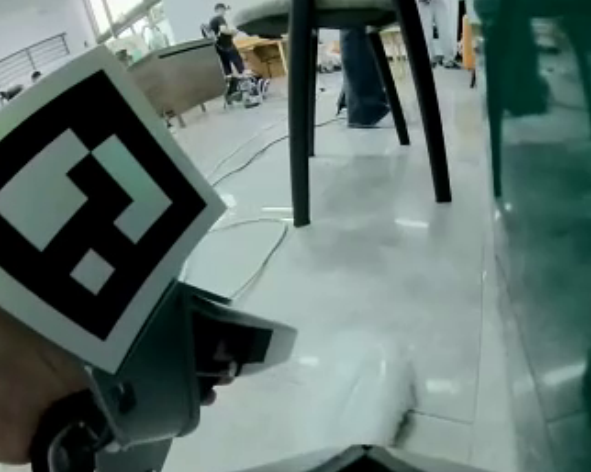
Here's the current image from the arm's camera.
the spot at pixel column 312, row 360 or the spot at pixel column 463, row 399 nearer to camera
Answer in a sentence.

Of the spot at pixel column 312, row 360 and the spot at pixel column 463, row 399, the shallower in depth is the spot at pixel column 463, row 399.

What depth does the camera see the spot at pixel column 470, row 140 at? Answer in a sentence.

From the viewpoint of this photo, the spot at pixel column 470, row 140 is 854 millimeters away.

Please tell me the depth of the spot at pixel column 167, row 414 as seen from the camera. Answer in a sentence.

From the look of it, the spot at pixel column 167, row 414 is 77 millimeters from the camera.

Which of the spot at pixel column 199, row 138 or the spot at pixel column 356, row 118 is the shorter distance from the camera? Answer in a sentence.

From the camera's viewpoint, the closer of the spot at pixel column 199, row 138 and the spot at pixel column 356, row 118 is the spot at pixel column 356, row 118.

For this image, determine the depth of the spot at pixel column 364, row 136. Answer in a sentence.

Looking through the camera, the spot at pixel column 364, row 136 is about 1041 millimeters away.

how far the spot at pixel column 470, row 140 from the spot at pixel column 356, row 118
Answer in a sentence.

Going straight from the spot at pixel column 470, row 140 to the spot at pixel column 356, row 118 covers 474 millimeters.

